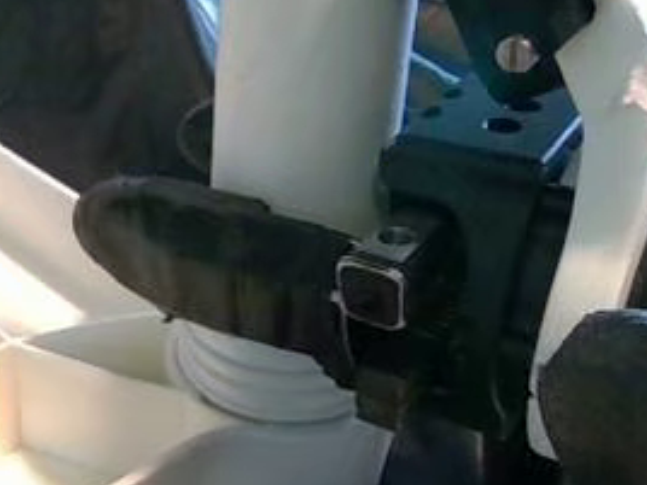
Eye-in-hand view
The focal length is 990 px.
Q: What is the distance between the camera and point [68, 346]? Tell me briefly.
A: Depth: 0.224 m.
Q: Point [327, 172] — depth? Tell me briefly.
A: I'd say 0.186 m.
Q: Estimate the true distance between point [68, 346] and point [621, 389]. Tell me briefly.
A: It's about 0.158 m.
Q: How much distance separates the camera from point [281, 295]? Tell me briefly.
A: That's 0.178 m.
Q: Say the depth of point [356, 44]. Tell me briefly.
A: The depth is 0.177 m.
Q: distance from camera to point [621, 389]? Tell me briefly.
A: That's 0.092 m.
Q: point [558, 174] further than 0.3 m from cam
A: No
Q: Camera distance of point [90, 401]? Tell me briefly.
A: 0.215 m, roughly.
